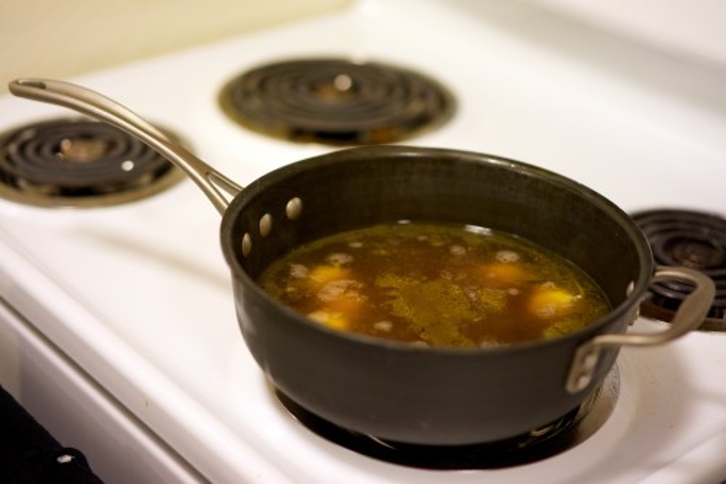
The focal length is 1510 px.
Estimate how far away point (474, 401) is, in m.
0.818
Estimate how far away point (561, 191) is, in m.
0.966
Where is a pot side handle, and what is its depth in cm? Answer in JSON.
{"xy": [675, 330], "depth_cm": 82.1}
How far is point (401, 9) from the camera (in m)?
1.511
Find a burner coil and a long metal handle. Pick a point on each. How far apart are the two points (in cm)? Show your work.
Burner coil: at (336, 101), depth ~ 131.6 cm
Long metal handle: at (128, 125), depth ~ 98.9 cm
Gap in the image plane ~ 13.9 cm
Depth gap = 131.6 - 98.9 = 32.7 cm
Straight-line distance = sqrt(gap in the image plane**2 + depth gap**2) = sqrt(13.9**2 + 32.7**2) = 35.5 cm
